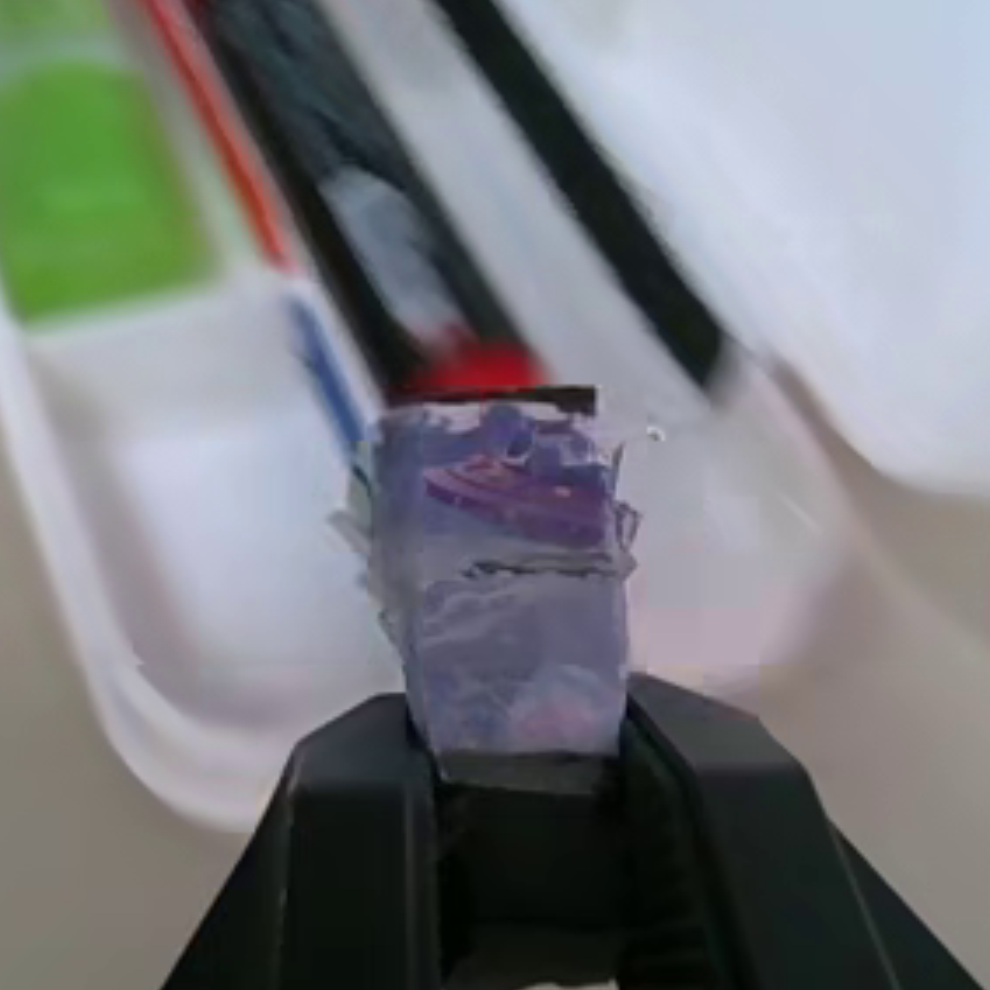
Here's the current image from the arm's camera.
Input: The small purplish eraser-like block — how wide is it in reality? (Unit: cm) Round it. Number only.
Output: 2
